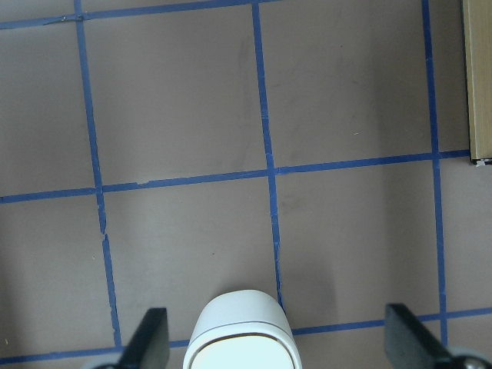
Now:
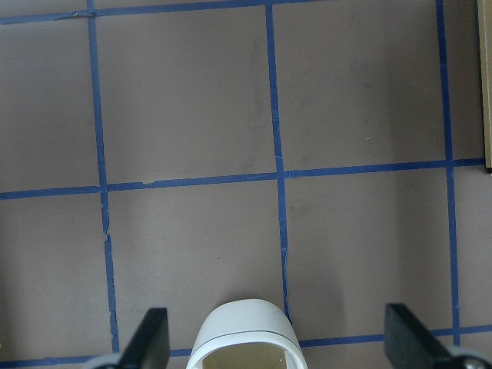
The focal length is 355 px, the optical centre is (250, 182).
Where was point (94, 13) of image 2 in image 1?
[81, 17]
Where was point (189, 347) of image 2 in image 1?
[187, 338]
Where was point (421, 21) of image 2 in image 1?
[407, 15]
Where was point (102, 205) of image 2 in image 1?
[99, 206]
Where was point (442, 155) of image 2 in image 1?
[428, 148]
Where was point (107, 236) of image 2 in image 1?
[104, 236]
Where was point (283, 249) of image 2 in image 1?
[275, 243]
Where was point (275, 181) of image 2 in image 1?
[266, 177]
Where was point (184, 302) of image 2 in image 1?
[182, 296]
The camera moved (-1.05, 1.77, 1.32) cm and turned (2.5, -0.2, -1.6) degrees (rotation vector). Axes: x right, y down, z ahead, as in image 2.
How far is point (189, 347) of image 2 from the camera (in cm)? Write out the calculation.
Match in image 1: (187, 338)
Lens distortion: small
Without the rotation = (187, 338) rotated by (-2.5, 0.2, 1.6) degrees = (182, 355)
Disparity in y = 355 - 347 = 8 px, too small to triangulate
Estimated depth: about 49.8 cm
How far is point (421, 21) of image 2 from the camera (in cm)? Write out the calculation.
Match in image 1: (407, 15)
Lens distortion: small
Without the rotation = (407, 15) rotated by (-2.5, 0.2, 1.6) degrees = (410, 38)
Disparity in y = 38 - 21 = 17 px
Pixels from centre = 38 - 182 = -144 px
Depth = (focal length * move down - pixels from centre * move ahead) / disparity = (355 * 1.77 - (-144) * 1.32) / 17 = (628.35 - (-190.08)) / 17 = 818.43 / 17 = 48.1 cm
